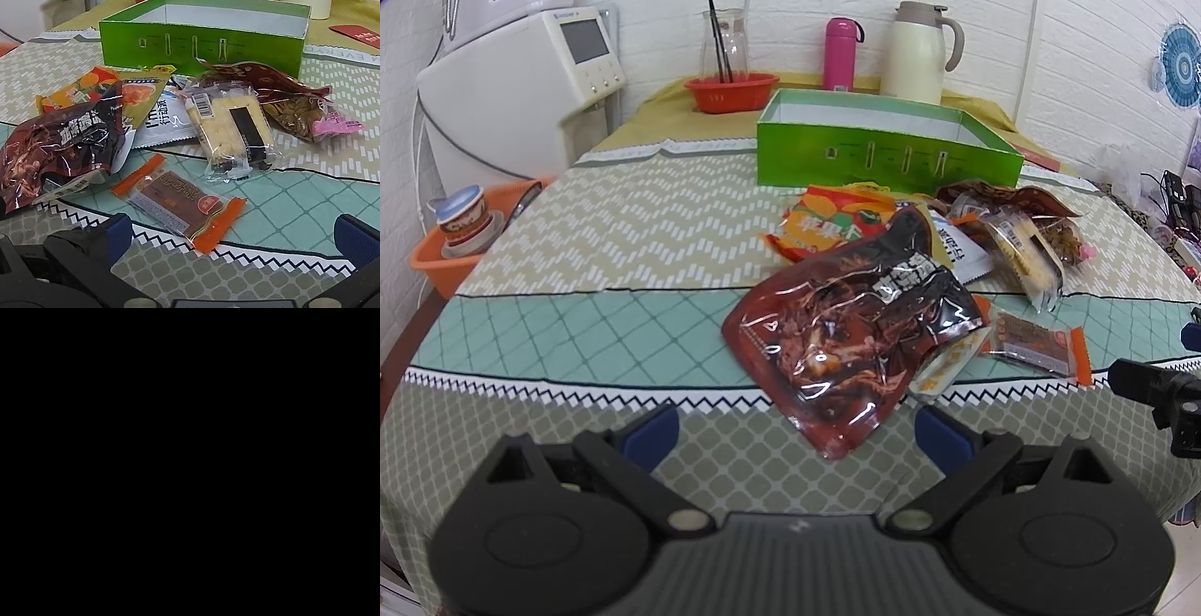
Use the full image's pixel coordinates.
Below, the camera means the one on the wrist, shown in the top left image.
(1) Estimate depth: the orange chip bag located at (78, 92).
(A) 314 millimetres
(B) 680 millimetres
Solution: A
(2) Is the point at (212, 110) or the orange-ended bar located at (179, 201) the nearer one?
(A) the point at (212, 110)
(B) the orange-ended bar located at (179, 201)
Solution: B
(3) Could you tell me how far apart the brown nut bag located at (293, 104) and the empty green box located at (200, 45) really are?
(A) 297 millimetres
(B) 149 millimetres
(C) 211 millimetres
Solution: B
